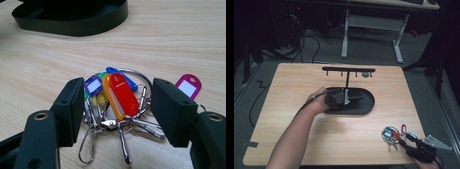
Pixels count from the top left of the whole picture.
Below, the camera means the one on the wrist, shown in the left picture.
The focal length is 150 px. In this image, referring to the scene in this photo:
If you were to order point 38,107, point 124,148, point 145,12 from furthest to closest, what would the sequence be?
point 145,12 → point 38,107 → point 124,148

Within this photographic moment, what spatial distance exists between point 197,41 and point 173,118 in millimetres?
182

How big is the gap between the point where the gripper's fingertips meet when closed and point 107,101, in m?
0.042

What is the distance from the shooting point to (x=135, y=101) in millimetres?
149

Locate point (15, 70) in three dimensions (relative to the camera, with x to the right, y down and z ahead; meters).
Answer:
(-0.154, -0.023, 0.235)

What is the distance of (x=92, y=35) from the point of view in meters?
0.275

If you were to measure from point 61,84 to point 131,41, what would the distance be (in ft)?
0.409

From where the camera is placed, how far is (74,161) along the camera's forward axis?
5.04 inches

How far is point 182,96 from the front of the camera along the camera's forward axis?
3.17 inches

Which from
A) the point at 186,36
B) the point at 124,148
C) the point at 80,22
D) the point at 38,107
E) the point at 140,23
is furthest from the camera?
the point at 140,23

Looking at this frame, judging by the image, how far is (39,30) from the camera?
31.7 centimetres

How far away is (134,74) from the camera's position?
0.189 meters

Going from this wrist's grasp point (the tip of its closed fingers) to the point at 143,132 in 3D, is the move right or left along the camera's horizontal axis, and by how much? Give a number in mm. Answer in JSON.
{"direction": "right", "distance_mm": 24}

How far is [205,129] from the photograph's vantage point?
0.207 ft

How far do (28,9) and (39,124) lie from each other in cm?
45.8

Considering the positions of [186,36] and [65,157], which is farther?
[186,36]

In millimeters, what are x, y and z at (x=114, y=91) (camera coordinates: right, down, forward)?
(1, 6, 141)

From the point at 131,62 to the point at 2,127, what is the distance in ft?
0.561

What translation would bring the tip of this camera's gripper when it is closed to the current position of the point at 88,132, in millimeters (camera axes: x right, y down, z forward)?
(-25, 36, 20)

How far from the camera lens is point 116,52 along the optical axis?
0.749 feet

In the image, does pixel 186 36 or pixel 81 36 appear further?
pixel 81 36

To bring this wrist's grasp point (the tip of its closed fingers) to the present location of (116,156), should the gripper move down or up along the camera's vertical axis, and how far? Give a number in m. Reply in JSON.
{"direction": "down", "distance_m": 0.053}

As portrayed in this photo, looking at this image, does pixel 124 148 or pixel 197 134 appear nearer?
pixel 197 134

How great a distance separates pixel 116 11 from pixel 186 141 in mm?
246

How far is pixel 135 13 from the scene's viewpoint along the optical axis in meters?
0.312

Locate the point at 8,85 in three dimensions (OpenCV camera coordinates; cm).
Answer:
(-14.9, 0.2, 21.1)
